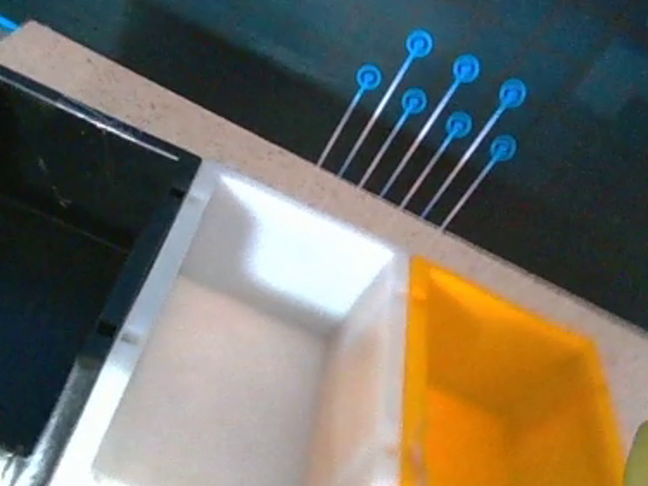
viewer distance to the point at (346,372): 35 cm
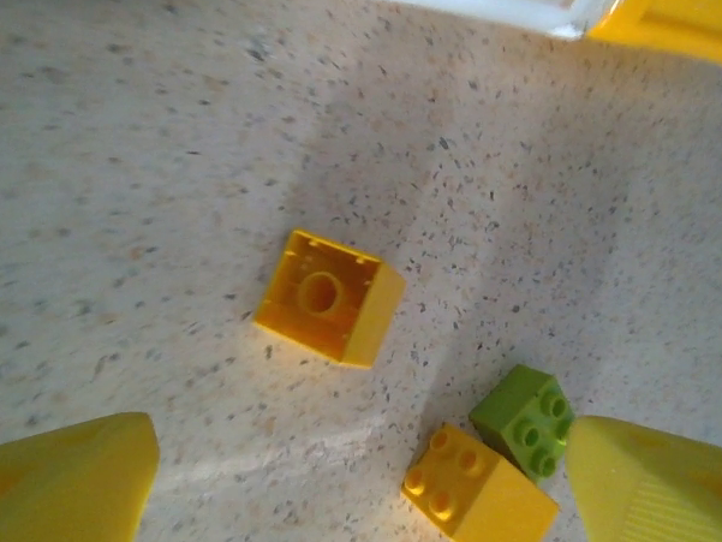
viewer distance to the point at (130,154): 13 cm
